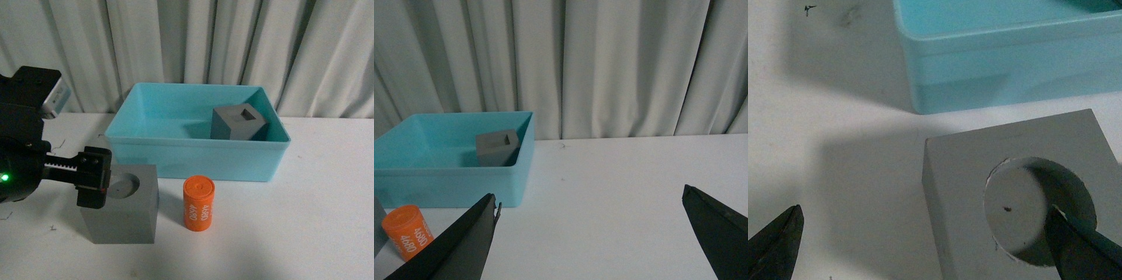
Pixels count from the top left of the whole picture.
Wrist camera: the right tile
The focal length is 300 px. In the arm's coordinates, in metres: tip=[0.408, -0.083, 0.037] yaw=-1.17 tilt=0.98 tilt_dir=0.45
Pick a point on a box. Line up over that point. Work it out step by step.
Box: at (1012, 66)
Where the gripper would land: (911, 252)
Offset right in the picture ≈ 0.062 m
Offset up in the picture ≈ 0.101 m
Picture right, in the arm's axes = (cos(yaw), sin(yaw)) = (cos(-1.17), sin(-1.17)) = (0.390, -0.921)
Picture up, in the arm's axes = (-sin(yaw), cos(yaw)) = (0.921, 0.390)
Move = offset right · picture right + offset up · picture up = 0.062 · (0.390, -0.921) + 0.101 · (0.921, 0.390) = (0.117, -0.018) m
New position = tip + move = (0.408, -0.083) + (0.117, -0.018) = (0.525, -0.101) m
Distance to move = √(0.117² + (-0.018)²) = 0.118 m
Lined up already (within 0.02 m)? 0.118 ≥ 0.02, so no
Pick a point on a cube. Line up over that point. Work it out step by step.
Cube: at (967, 171)
Where the gripper would land: (911, 252)
Offset right in the picture ≈ 0.026 m
Offset up in the picture ≈ 0.027 m
Picture right, in the arm's axes = (cos(yaw), sin(yaw)) = (cos(-1.17), sin(-1.17)) = (0.390, -0.921)
Picture up, in the arm's axes = (-sin(yaw), cos(yaw)) = (0.921, 0.390)
Move = offset right · picture right + offset up · picture up = 0.026 · (0.390, -0.921) + 0.027 · (0.921, 0.390) = (0.035, -0.013) m
New position = tip + move = (0.408, -0.083) + (0.035, -0.013) = (0.443, -0.096) m
Distance to move = √(0.035² + (-0.013)²) = 0.037 m
Lined up already (within 0.02 m)? 0.037 ≥ 0.02, so no
